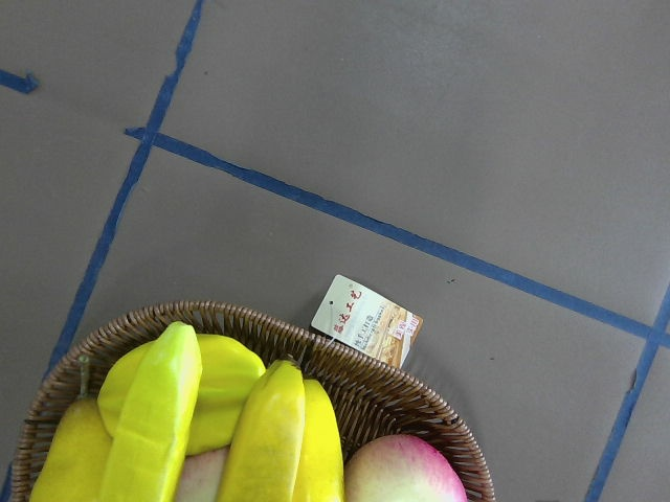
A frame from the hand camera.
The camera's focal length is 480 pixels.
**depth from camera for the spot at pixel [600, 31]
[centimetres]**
Close to 35.9 centimetres.

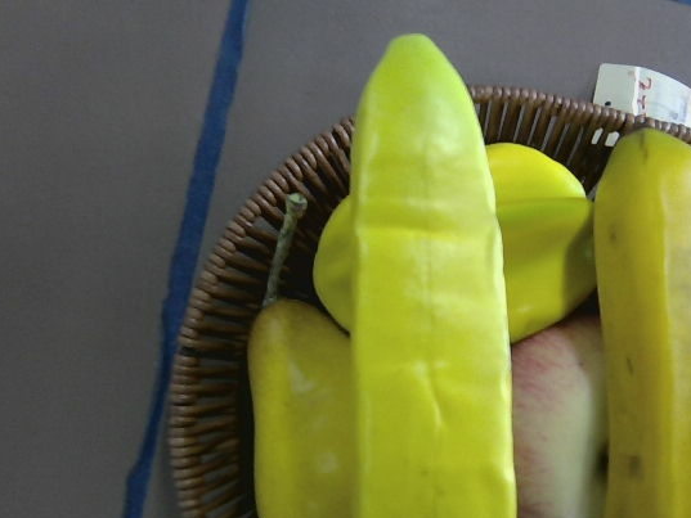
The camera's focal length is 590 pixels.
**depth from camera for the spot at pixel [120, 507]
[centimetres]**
Close to 24.5 centimetres.

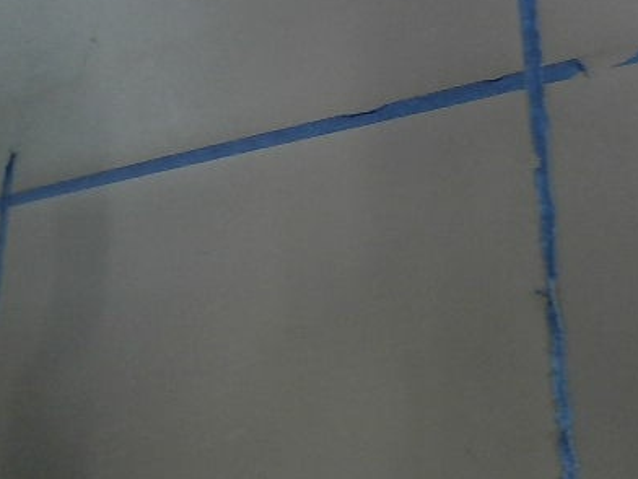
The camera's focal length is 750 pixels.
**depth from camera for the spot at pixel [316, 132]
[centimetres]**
Close to 43.8 centimetres.

